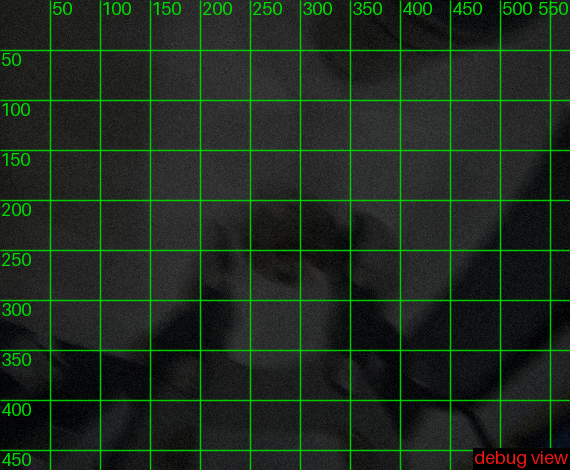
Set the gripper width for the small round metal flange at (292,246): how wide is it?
approximately 5.2 cm

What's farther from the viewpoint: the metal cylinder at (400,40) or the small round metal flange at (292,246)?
the small round metal flange

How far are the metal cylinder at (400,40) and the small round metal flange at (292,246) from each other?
approximately 9.3 cm

